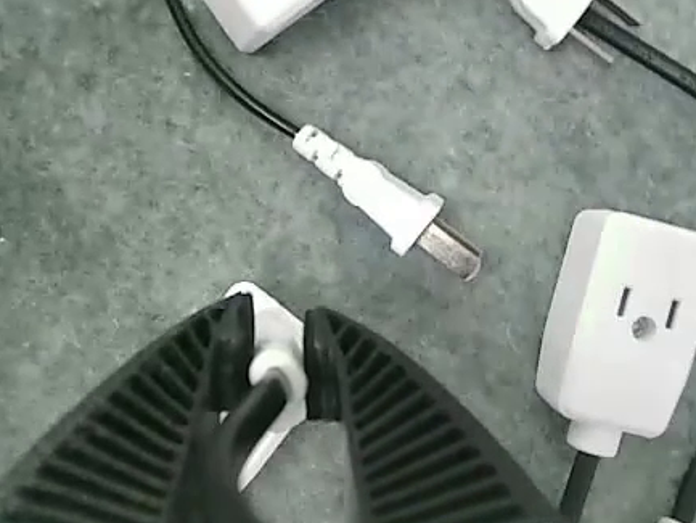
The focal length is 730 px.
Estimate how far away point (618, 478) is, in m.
0.186
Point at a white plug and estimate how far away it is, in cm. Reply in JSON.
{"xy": [262, 370], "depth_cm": 12.3}
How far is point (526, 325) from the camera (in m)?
0.188
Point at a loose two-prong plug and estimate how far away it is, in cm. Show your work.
Position in the image: (394, 208)
Edge pixels: (319, 169), (479, 258)
Size in the image = sqrt((479 - 319)**2 + (258 - 169)**2) = 183 px
True size ~ 4.5 cm
Distance = focal length * true size / size in the image = 730 * 4.5 / 183 = 18.0 cm
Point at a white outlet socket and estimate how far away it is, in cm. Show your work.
Position in the image: (627, 324)
Edge pixels: (588, 454), (653, 220)
Size in the image = sqrt((653 - 588)**2 + (454 - 220)**2) = 243 px
True size ~ 5.7 cm
Distance = focal length * true size / size in the image = 730 * 5.7 / 243 = 17.1 cm
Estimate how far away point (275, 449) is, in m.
0.176
